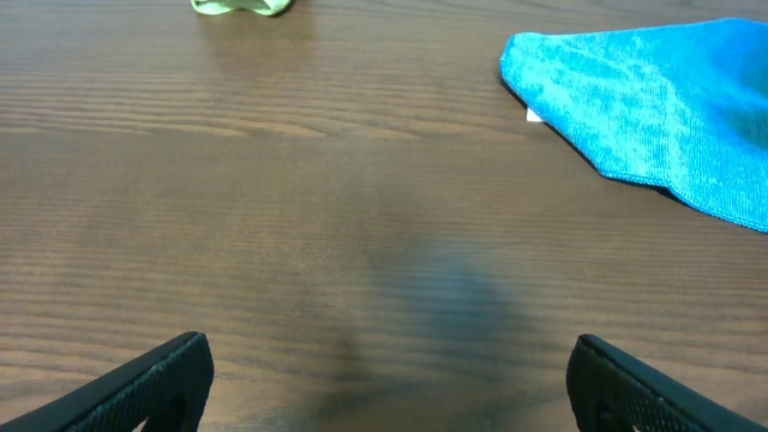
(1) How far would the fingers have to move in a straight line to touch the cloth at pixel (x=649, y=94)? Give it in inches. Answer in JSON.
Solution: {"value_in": 14.1}
